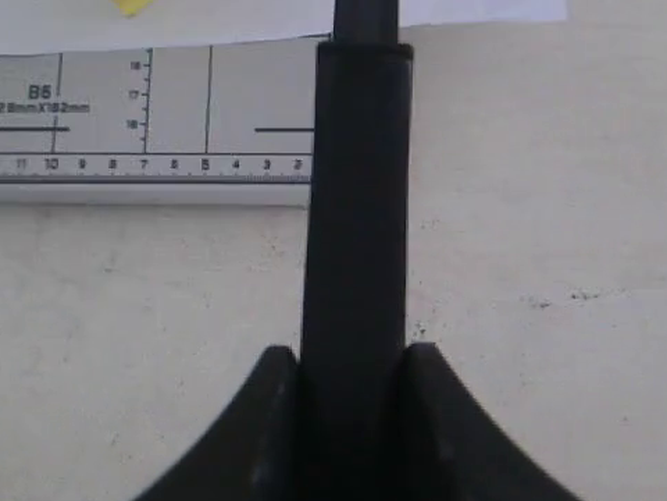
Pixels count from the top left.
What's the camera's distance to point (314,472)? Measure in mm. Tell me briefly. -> About 80 mm from the camera.
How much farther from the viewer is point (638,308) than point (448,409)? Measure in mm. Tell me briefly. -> Around 150 mm, I think.
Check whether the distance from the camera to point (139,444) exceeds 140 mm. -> Yes.
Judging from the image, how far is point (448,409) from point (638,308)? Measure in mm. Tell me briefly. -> 176 mm or so.
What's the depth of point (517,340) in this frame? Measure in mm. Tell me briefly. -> 242 mm, roughly.
